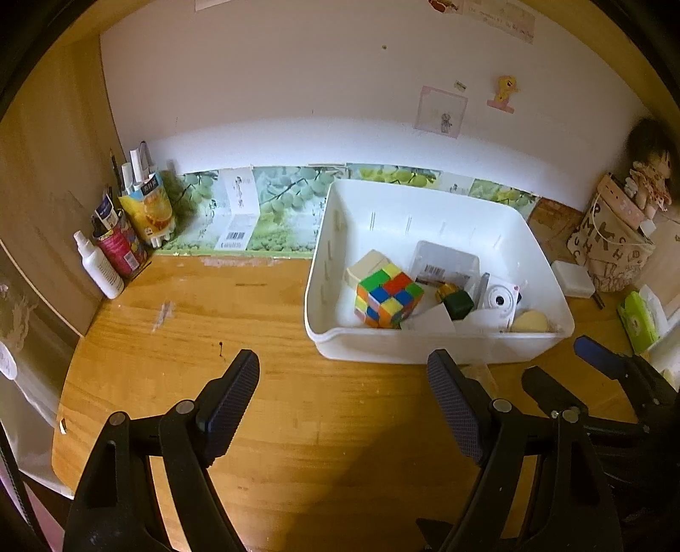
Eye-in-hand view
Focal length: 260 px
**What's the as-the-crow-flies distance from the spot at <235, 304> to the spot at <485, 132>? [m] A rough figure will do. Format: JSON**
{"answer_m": 0.44}

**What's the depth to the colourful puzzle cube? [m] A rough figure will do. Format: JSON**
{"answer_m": 0.27}

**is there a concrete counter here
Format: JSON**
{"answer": false}

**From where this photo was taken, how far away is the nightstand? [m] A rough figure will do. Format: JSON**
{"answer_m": null}

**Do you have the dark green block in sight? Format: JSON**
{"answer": true}

